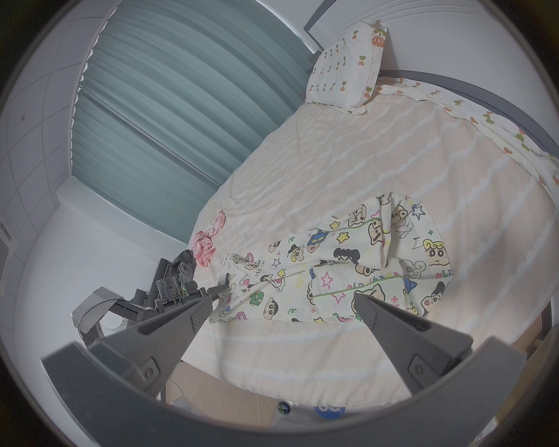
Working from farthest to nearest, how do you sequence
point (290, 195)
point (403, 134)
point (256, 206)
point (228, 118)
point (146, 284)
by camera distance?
point (146, 284)
point (228, 118)
point (256, 206)
point (290, 195)
point (403, 134)

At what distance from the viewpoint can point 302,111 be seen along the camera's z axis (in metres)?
0.855

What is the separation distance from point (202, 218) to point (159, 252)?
1.640 metres

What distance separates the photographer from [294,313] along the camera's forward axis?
264 mm

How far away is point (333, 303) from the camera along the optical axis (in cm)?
20.4

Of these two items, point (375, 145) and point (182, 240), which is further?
point (182, 240)

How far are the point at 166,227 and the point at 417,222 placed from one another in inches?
117.48

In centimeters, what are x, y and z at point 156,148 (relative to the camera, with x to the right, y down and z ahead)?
(-139.5, -85.3, 131.1)

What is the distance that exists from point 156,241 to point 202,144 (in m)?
1.980

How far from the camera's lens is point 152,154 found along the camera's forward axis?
1346mm

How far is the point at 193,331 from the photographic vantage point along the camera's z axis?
66 mm

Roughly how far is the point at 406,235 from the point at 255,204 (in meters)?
0.549

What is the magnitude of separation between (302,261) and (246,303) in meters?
0.201

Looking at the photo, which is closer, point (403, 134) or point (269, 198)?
point (403, 134)

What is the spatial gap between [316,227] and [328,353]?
251 millimetres

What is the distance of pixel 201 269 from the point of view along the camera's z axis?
0.768 metres

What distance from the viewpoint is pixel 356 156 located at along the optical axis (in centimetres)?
34.9

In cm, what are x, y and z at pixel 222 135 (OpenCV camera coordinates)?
(-57.3, -89.0, 133.4)

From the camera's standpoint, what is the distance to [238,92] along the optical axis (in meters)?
1.053

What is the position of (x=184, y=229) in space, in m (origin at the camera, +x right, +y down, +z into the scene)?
(-1.620, 0.099, 2.323)

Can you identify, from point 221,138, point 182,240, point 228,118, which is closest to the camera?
point 228,118

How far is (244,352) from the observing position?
0.987ft
